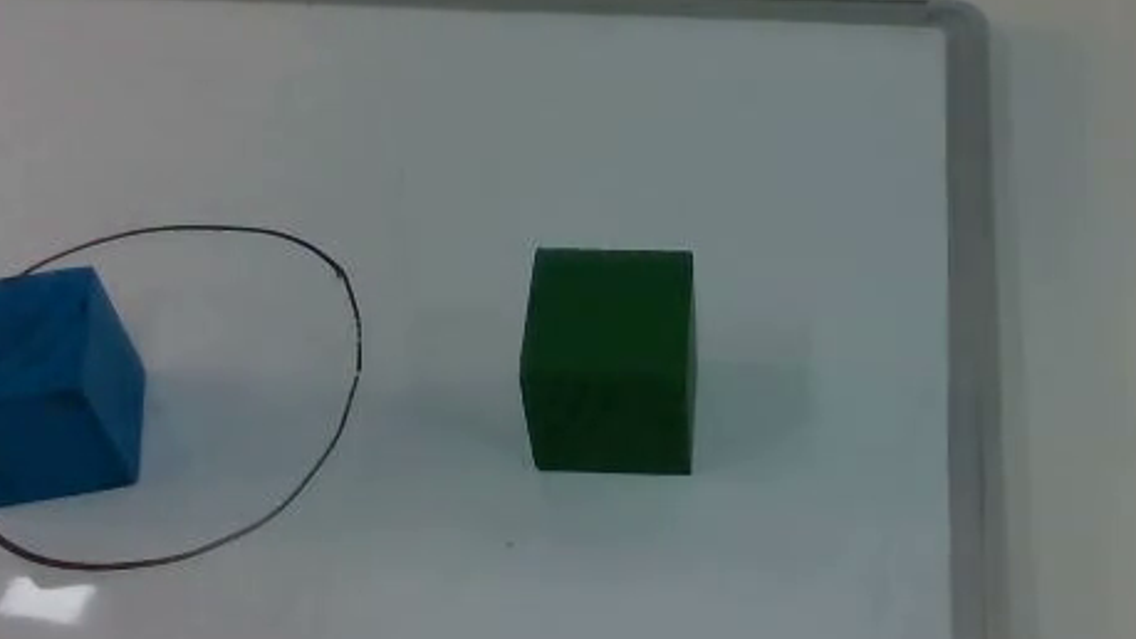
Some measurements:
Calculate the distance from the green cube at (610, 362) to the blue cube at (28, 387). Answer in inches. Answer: The real-world distance between the green cube at (610, 362) and the blue cube at (28, 387) is approximately 6.5 inches.
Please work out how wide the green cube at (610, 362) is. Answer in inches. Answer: The physical width of the green cube at (610, 362) comes out to 2.0 inches.
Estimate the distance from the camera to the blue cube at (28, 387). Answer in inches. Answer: Relative to the camera, the blue cube at (28, 387) sits at a depth of 17.0 inches.
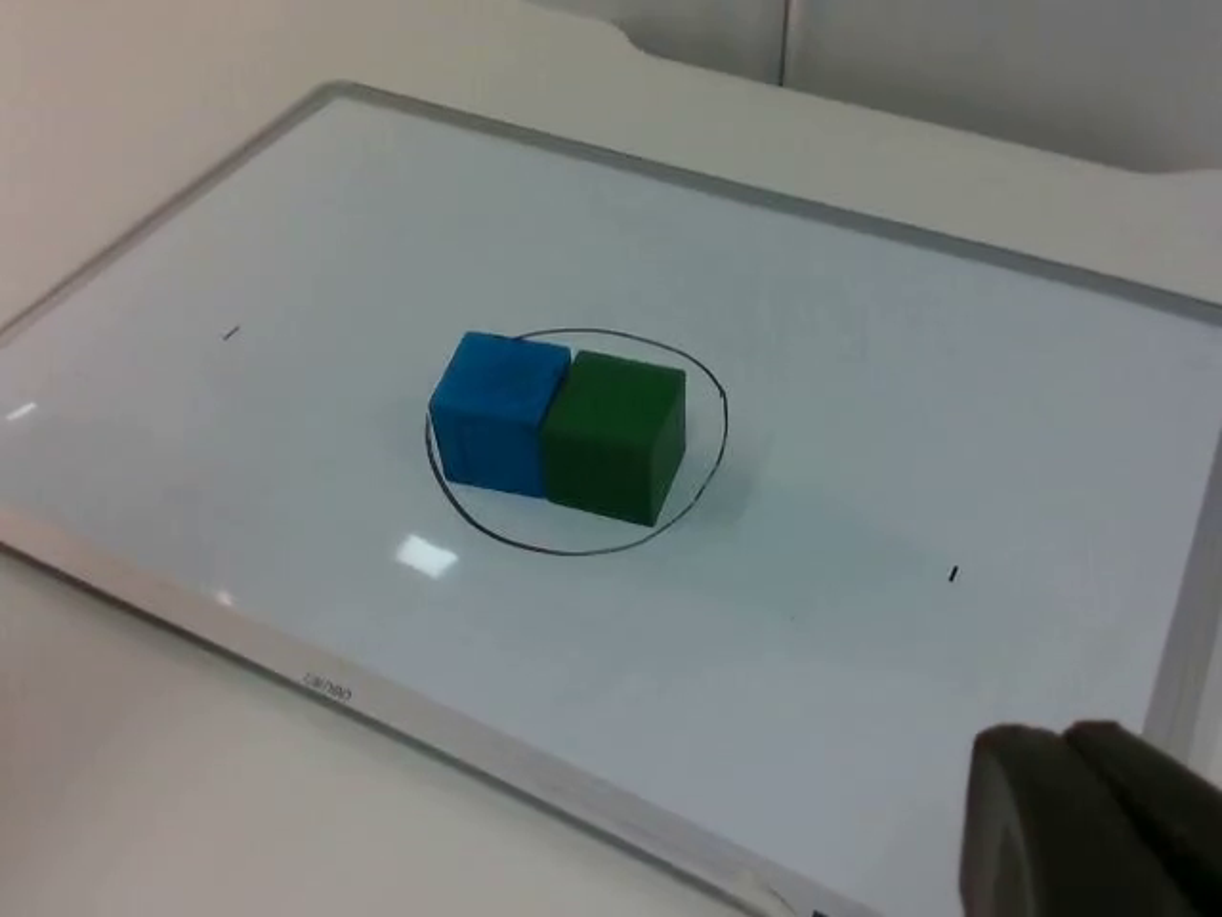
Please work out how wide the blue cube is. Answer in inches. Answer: The physical width of the blue cube comes out to 1.9 inches.
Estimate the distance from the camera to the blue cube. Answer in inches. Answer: Relative to the camera, the blue cube sits at a depth of 18.9 inches.
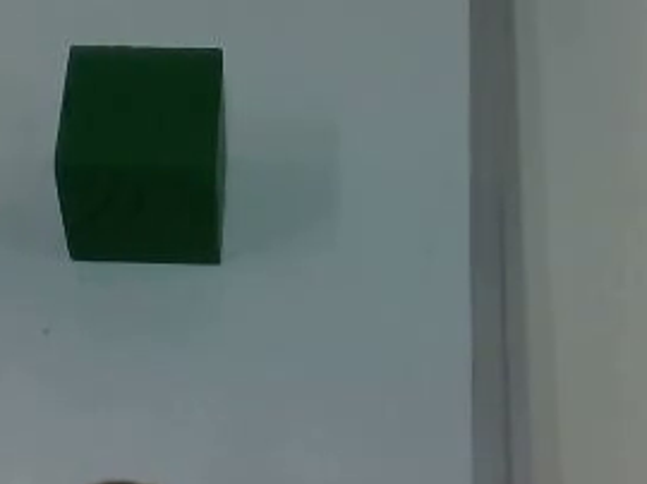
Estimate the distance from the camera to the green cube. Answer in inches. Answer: Relative to the camera, the green cube sits at a depth of 16.9 inches.
